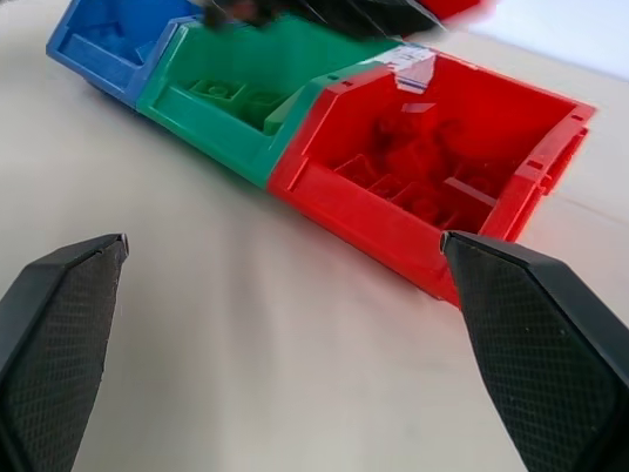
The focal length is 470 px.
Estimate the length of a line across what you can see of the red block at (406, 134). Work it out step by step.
True size ≈ 12.0 cm
Endpoints: (331, 87), (530, 213)
Apparent size = √((530 − 331)² + (213 − 87)²) = 236 px
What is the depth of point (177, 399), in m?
0.182
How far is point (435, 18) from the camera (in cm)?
15.8
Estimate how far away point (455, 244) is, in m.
0.097
